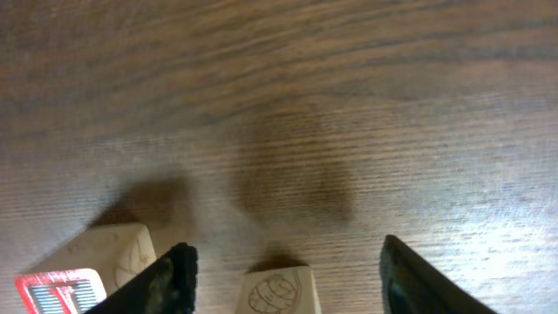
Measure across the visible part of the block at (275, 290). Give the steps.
Physical size ~ 2.9 cm
Edges: (241, 290), (316, 290)
Size in pixels = 316 - 241 = 75 px
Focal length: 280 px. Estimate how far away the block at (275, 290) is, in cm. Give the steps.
Distance = focal length * physical size / size in pixels = 280 * 2.9 / 75 = 10.8 cm
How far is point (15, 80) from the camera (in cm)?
10.5
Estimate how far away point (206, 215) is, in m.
0.115
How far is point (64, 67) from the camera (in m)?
0.103
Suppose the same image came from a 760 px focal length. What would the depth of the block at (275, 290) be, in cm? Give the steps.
Distance = focal length * physical size / size in pixels = 760 * 2.9 / 75 = 29.4 cm
